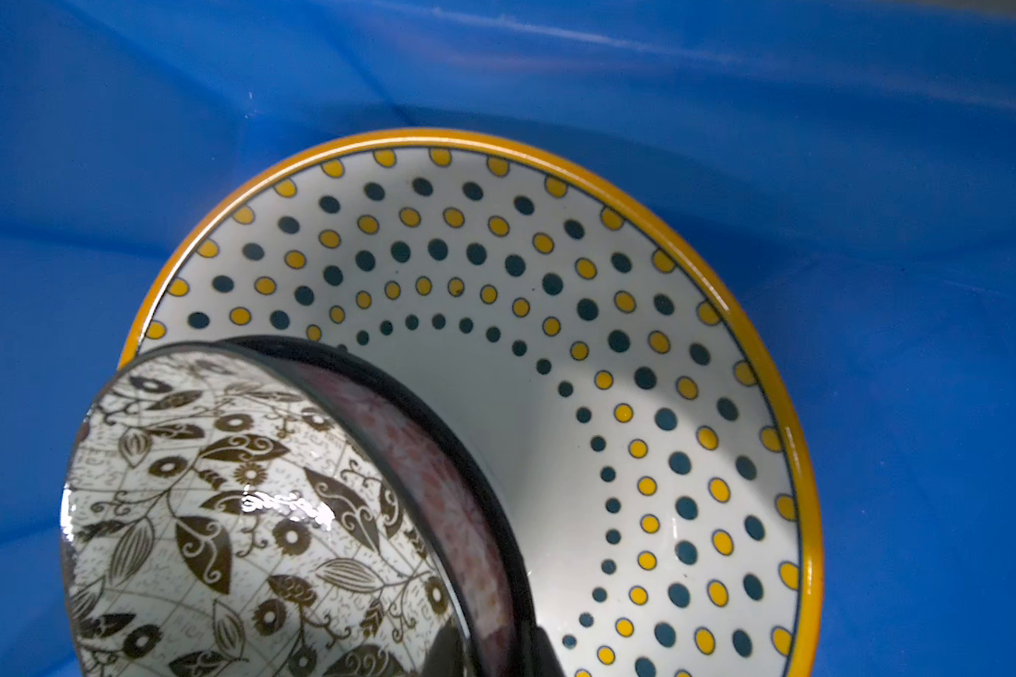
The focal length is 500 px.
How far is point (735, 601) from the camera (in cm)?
13.0
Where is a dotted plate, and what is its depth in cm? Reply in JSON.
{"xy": [439, 251], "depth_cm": 15.0}
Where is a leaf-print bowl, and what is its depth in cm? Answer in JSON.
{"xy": [286, 574], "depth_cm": 14.7}
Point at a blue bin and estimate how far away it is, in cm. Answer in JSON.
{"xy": [913, 174], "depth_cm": 9.2}
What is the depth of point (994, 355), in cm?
14.6
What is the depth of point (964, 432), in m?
0.150
